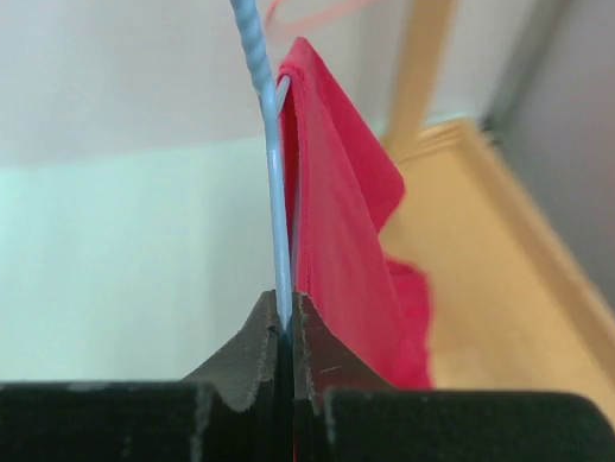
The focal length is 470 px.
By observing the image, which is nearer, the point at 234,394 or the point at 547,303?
the point at 234,394

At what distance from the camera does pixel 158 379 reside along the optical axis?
1.702 feet

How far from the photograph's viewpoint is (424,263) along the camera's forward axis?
59.5 cm

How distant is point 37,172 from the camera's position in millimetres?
683

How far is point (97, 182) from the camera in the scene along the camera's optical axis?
2.205 ft

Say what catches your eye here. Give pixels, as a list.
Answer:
- red t-shirt [338,222]
- blue hanger [277,183]

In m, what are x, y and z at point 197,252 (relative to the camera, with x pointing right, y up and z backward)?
(-0.145, -0.029, -0.609)

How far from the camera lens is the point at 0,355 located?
533mm

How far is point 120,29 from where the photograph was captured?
0.538 m

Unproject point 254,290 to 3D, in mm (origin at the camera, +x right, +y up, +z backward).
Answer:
(-67, -75, -579)

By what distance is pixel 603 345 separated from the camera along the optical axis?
0.509 m

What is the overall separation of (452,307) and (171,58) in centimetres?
46.3

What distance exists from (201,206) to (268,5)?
0.271 meters

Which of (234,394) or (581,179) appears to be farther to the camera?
(581,179)

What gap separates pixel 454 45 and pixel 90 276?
572mm

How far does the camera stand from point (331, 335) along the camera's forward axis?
104mm

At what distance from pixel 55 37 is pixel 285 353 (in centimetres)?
58.1

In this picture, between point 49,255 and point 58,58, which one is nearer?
point 58,58
